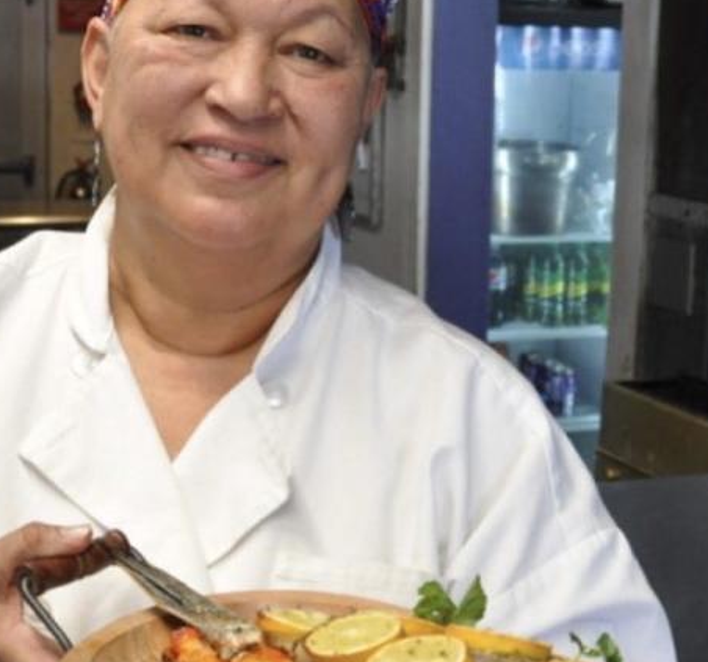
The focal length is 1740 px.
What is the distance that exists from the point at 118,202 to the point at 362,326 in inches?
9.9

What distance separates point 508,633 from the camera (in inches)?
58.4

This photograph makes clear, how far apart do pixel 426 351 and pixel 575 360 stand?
4.34 meters

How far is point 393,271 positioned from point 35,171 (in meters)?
4.16

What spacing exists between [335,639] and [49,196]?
25.5 ft

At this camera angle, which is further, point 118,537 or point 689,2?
point 689,2

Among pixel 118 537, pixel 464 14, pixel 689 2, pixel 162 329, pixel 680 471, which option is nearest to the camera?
pixel 118 537

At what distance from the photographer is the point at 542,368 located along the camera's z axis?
5612mm

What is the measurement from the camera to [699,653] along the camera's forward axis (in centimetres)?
248

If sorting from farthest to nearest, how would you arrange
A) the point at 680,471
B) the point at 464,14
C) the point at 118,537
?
the point at 464,14 → the point at 680,471 → the point at 118,537

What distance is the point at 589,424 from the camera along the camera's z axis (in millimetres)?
5801

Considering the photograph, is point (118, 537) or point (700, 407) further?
point (700, 407)

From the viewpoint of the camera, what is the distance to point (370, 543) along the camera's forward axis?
5.04ft

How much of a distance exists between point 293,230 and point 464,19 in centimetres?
365

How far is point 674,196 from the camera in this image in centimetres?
382

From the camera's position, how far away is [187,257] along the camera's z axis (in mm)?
1529

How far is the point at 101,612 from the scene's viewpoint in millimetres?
1530

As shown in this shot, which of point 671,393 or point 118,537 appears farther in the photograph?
point 671,393

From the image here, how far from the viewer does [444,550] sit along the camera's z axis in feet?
5.07

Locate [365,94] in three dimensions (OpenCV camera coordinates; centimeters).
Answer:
(1, -21, 152)

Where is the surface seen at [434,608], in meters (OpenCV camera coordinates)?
(0.07, 0.22, 1.40)

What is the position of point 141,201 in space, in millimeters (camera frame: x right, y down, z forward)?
(-181, -111, 1490)

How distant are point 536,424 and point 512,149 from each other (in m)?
3.94
